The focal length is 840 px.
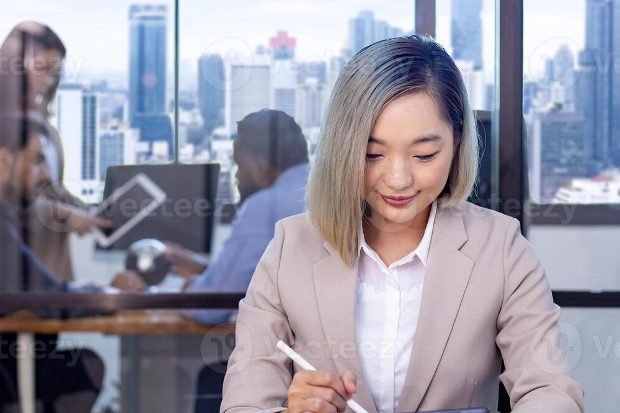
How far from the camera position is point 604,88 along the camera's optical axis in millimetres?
2633

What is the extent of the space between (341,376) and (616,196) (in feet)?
5.21

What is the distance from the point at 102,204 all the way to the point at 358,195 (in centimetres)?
144

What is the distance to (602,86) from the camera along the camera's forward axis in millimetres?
2633

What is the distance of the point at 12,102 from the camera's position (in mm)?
2787

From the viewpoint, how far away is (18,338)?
2.81 m

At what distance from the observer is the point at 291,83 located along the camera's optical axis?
2805 millimetres

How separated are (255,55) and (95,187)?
2.32ft

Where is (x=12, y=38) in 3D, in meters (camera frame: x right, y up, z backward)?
(-1.00, 0.56, -2.77)

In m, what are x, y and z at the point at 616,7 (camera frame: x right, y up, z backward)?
(0.93, 0.60, -2.62)

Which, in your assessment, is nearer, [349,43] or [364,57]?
[364,57]

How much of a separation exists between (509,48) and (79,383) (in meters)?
1.83

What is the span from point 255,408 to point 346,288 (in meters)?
0.31

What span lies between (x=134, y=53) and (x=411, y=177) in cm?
149

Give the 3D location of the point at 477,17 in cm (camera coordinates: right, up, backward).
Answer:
(53, 60, -268)

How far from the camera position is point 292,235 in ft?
5.80

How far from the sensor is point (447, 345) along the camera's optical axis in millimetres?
1639

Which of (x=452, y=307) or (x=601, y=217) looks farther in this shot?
(x=601, y=217)

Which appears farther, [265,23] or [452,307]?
[265,23]

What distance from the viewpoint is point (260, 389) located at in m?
1.55

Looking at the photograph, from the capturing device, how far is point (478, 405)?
67.1 inches
